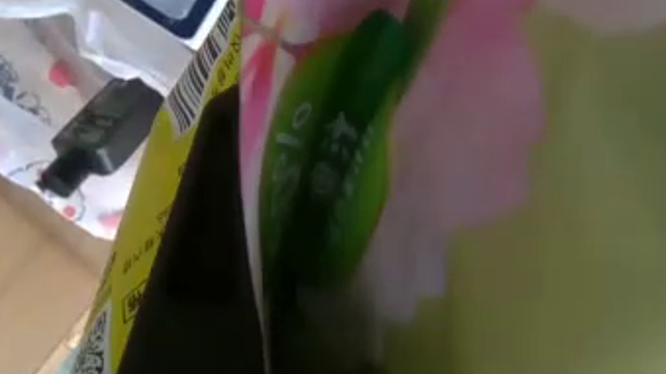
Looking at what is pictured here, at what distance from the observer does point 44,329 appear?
89.0 cm

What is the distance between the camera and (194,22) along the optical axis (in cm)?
40.9

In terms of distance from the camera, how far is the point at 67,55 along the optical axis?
1.940 feet

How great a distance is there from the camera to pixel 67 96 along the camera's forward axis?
604 mm

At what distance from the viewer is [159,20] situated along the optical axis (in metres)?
0.419

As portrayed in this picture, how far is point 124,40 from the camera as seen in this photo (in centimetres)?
45.2

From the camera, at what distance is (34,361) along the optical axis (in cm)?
87.0
